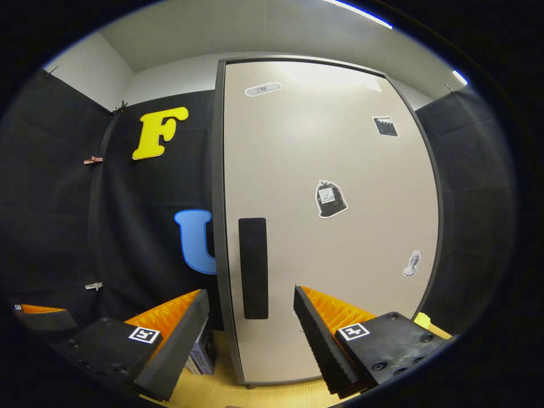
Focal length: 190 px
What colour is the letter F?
Yellow
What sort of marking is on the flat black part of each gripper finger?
Each one has a small square black-and-white marker on it.
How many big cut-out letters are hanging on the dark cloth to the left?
Two letters
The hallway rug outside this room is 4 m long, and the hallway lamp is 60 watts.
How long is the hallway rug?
The hallway rug is 4 m long.
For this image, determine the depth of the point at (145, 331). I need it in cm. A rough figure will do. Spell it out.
five centimetres
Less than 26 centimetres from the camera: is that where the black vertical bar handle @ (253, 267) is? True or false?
true
